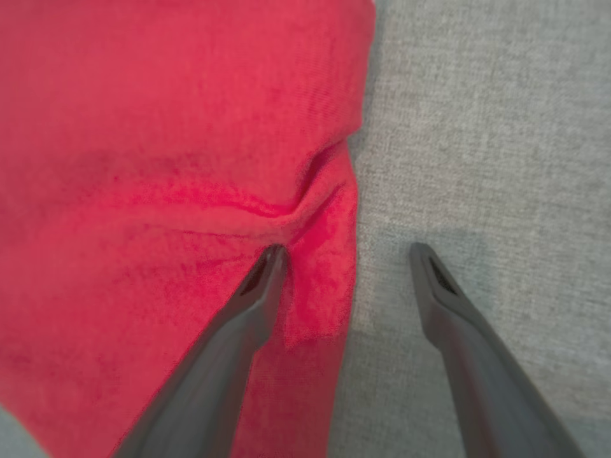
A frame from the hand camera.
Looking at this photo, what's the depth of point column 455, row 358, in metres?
Roughly 0.069m.
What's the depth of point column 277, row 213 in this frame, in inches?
Around 4.1in.
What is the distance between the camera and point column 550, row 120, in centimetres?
It's roughly 8.6cm from the lens.
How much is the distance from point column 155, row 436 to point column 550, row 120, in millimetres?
That's roughly 124mm.
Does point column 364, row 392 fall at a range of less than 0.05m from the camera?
no
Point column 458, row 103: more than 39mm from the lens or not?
yes
